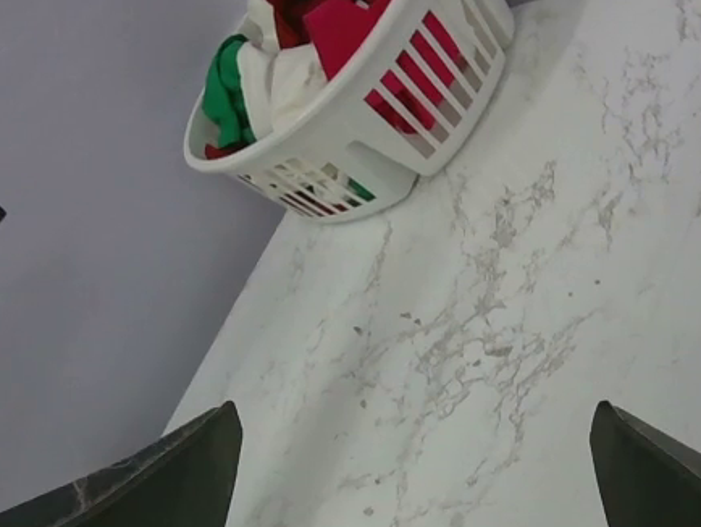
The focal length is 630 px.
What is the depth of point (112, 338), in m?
0.82
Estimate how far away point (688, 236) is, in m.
0.43
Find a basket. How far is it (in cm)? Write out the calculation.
Position in the image: (351, 157)
Edge pixels: (248, 183), (508, 8)
Size in the image = √((508 − 248)² + (183 − 8)²) = 313 px
Actual size ≈ 32.5 cm
Depth = focal length × actual size ÷ size in the image = 630 × 32.5 ÷ 313 = 65.4 cm
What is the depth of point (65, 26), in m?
0.72
